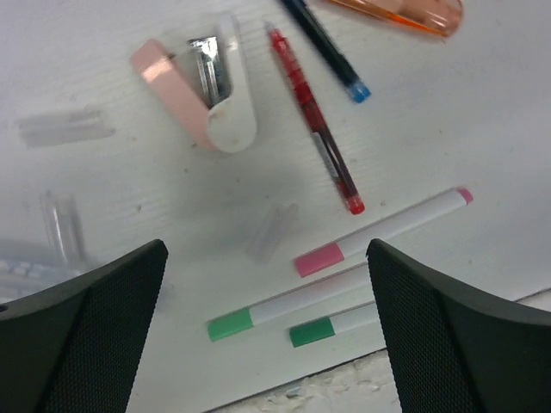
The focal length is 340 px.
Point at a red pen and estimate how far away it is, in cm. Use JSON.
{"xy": [331, 157], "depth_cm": 19.7}
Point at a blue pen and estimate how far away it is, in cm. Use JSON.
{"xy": [343, 75], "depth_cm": 18.6}
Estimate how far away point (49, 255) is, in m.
0.198
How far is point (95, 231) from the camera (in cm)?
19.8
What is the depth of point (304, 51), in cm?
18.4
